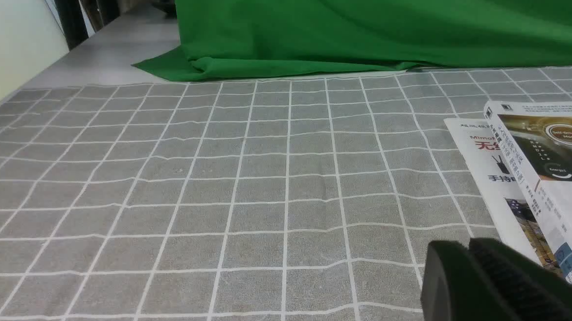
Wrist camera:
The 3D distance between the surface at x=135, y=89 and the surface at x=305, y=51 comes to 26.0 cm.
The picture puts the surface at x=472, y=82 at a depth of 60.4 cm.
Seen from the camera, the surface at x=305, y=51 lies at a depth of 67.7 cm.
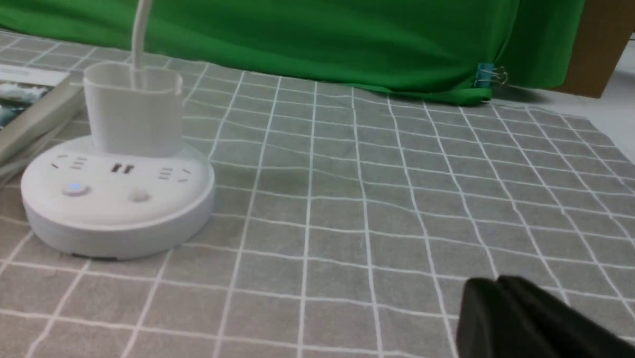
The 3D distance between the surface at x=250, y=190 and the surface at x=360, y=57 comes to 31.4 cm.
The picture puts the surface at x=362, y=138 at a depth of 54.7 cm.
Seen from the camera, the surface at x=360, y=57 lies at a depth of 65.9 cm.
